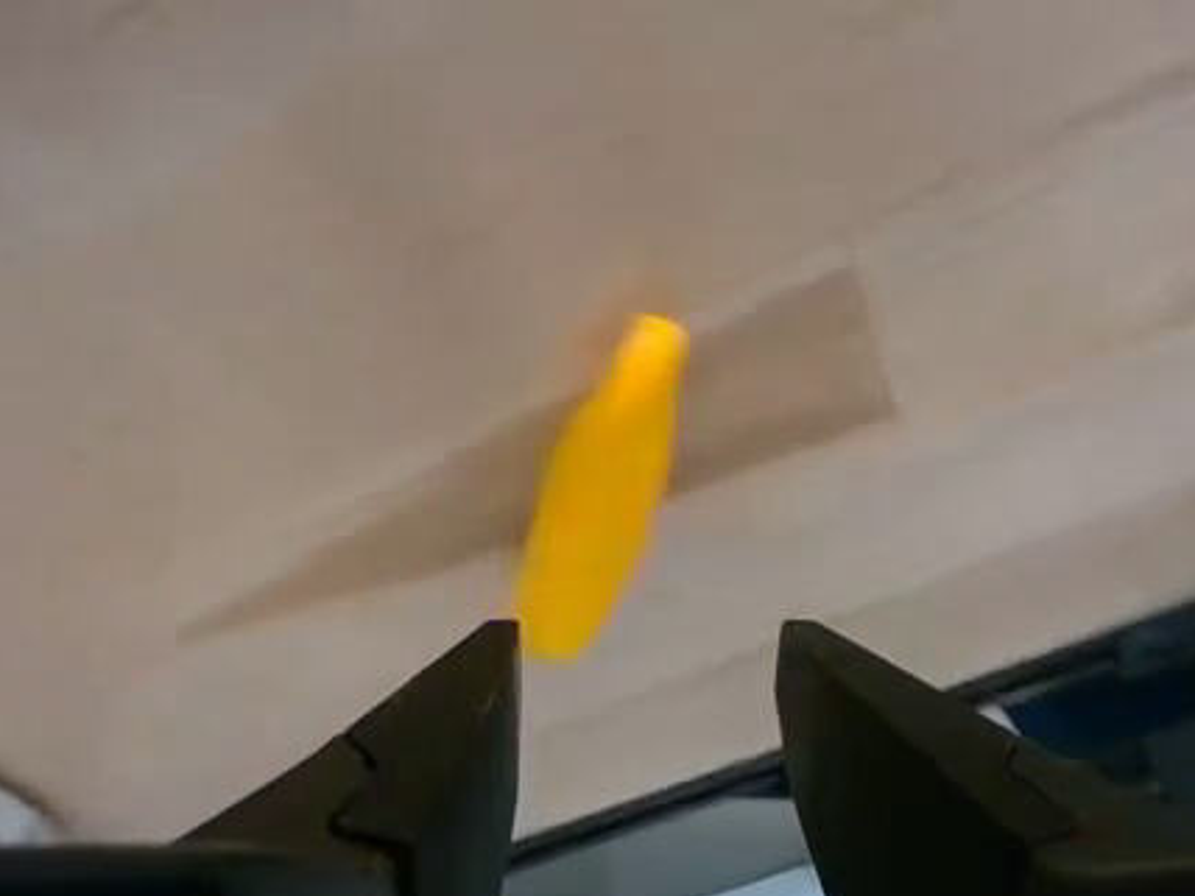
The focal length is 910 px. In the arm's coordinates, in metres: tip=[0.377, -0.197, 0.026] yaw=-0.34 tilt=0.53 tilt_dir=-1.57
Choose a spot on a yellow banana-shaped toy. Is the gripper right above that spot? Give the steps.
Yellow banana-shaped toy: at (604, 495)
Where the gripper would land: (620, 511)
Error right in the picture ≈ -0.002 m
Error up in the picture ≈ 0.002 m
Picture right, in the arm's axes = (cos(yaw), sin(yaw)) = (cos(-0.34), sin(-0.34)) = (0.943, -0.333)
Picture up, in the arm's axes = (-sin(yaw), cos(yaw)) = (0.333, 0.943)
Move = error right × picture right + error up × picture up = -0.002 × (0.943, -0.333) + 0.002 × (0.333, 0.943) = (-0.001, 0.003) m
Goal = tip + move = (0.377, -0.197) + (-0.001, 0.003) = (0.376, -0.194) m
Distance to move = √((-0.001)² + 0.003²) = 0.003 m
Lined up (within 0.02 m)? 0.003 < 0.02, so yes
